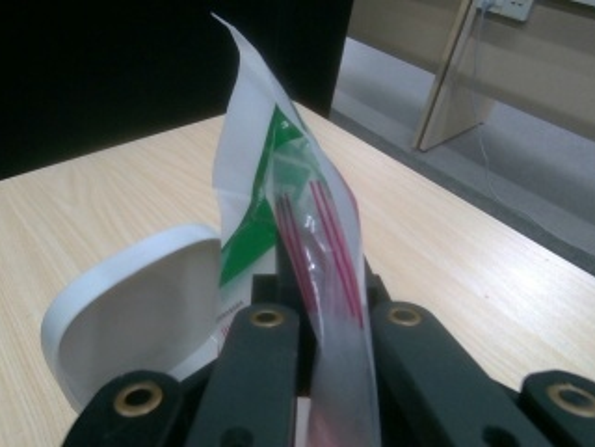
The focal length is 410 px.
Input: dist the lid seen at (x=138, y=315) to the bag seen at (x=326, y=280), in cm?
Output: About 8.3 centimeters.
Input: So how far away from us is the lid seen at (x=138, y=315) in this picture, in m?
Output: About 0.135 meters.
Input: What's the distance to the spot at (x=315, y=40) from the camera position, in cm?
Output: About 121.2 centimeters.
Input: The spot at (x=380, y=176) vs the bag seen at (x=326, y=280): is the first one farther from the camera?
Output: Yes.
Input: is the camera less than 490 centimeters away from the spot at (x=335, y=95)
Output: Yes.
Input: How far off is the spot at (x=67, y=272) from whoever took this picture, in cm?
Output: About 33.0 centimeters.
